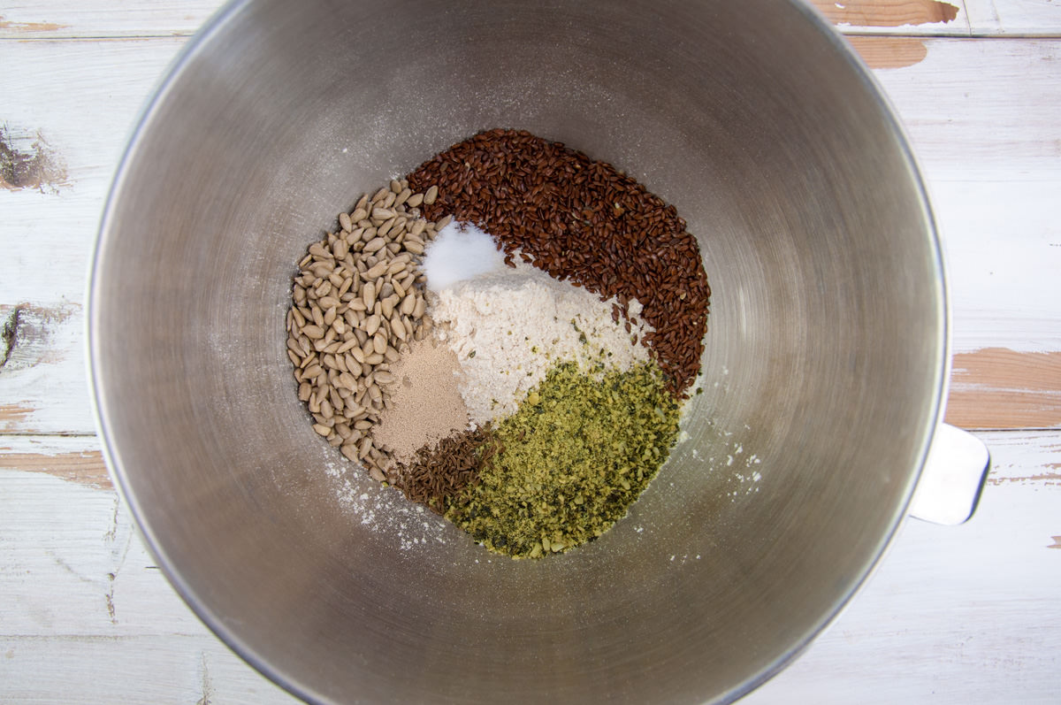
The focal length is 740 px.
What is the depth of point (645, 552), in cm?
24.7
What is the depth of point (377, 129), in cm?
24.4
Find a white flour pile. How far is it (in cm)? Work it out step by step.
Location: (515, 322)
Endpoints: (429, 281), (626, 369)
Span in pixels = √((626 − 429)² + (369 − 281)²) = 216 px
True span ≈ 7.1 cm
Depth = focal length × true span / span in pixels = 740 × 7.1 / 216 = 24.3 cm
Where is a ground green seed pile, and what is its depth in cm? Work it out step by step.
Location: (568, 461)
Endpoints: (476, 540), (662, 382)
Span in pixels = √((662 − 476)² + (540 − 382)²) = 244 px
True span ≈ 8.1 cm
Depth = focal length × true span / span in pixels = 740 × 8.1 / 244 = 24.6 cm
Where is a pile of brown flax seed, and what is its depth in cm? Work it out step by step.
Location: (580, 232)
Endpoints: (451, 147), (706, 314)
Span in pixels = √((706 − 451)² + (314 − 147)²) = 305 px
True span ≈ 10.3 cm
Depth = focal length × true span / span in pixels = 740 × 10.3 / 305 = 25.0 cm
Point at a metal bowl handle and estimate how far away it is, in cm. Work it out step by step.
Location: (950, 477)
Endpoints: (935, 523), (966, 431)
Span in pixels = √((966 − 935)² + (523 − 431)²) = 97 px
True span ≈ 2.7 cm
Depth = focal length × true span / span in pixels = 740 × 2.7 / 97 = 20.6 cm
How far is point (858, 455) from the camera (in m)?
0.217
